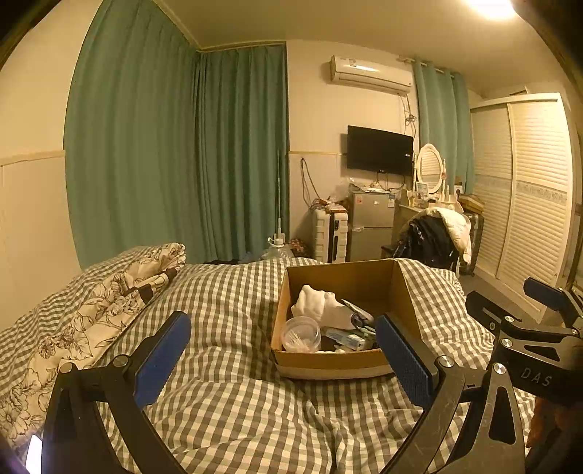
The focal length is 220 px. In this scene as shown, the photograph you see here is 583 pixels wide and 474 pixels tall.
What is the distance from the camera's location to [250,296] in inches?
18.20

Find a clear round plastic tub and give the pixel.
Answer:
(301, 334)

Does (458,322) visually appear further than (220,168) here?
No

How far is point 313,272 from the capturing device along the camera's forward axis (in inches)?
16.89

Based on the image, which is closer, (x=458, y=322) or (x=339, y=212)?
(x=458, y=322)

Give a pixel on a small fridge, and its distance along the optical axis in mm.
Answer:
(368, 225), 1830 mm

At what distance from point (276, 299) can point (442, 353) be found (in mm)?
347

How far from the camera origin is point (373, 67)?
5.021 ft

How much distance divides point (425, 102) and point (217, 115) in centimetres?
224.4

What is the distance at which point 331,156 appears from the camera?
2.015m

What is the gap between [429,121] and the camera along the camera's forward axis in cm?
174.7

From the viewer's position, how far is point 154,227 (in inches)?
52.83

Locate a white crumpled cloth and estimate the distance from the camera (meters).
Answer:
(319,305), 0.376 meters

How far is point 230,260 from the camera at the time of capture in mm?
2391

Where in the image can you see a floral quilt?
(91, 317)

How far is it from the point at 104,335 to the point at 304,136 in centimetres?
217.1

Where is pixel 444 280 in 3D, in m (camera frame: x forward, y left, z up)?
(0.408, -0.366, -0.069)

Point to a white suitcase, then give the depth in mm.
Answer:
[330,234], 1817 mm

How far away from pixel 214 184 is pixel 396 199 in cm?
186.2

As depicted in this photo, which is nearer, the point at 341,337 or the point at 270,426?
the point at 270,426

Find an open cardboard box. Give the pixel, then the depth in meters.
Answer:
[339, 359], 0.274 meters

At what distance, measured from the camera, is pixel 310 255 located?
204.7 centimetres

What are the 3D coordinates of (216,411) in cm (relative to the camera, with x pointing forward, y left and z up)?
(21.0, 7.8, -19.4)
